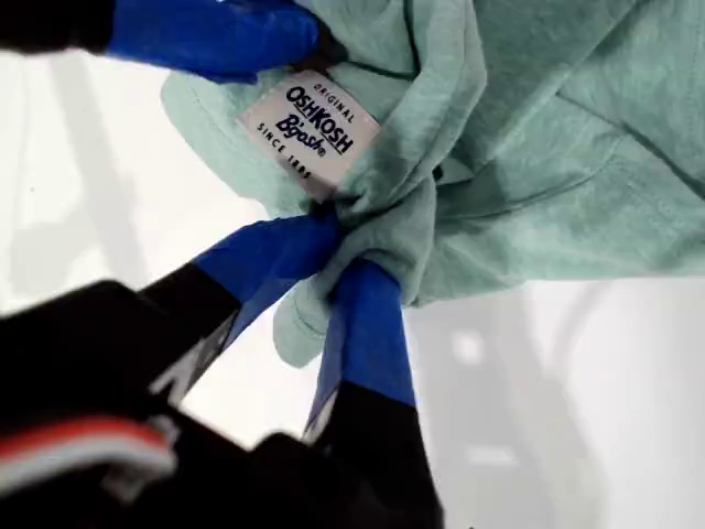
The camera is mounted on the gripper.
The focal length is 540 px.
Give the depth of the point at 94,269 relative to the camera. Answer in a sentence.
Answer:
The depth is 0.372 meters.
